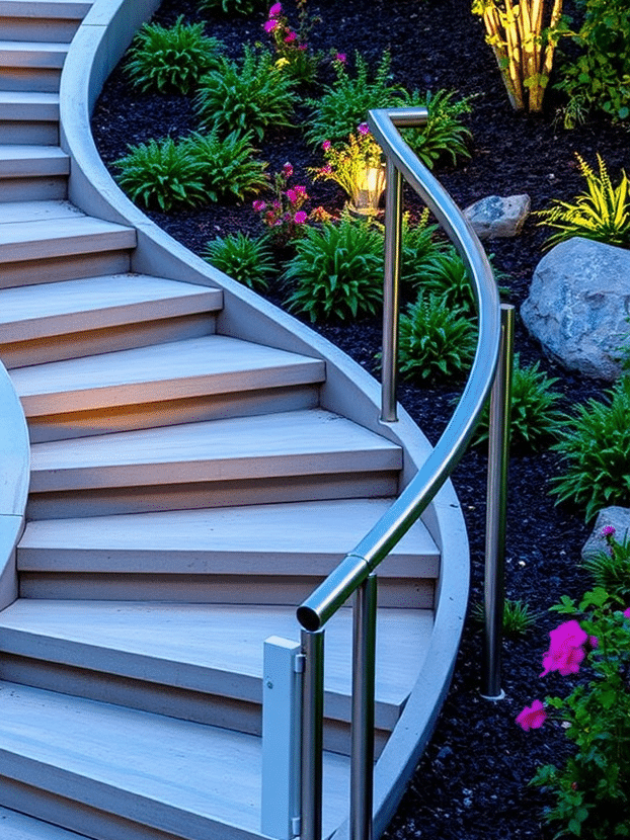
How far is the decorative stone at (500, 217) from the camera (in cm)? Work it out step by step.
Opposite edges: (463, 217), (530, 209)
Physical span ~ 29.5 cm
Apparent span = sqrt((530 - 463)**2 + (217 - 209)**2) = 67 px
Focal length ~ 1510 px
Depth = focal length * physical span / apparent span = 1510 * 29.5 / 67 = 664.9 cm
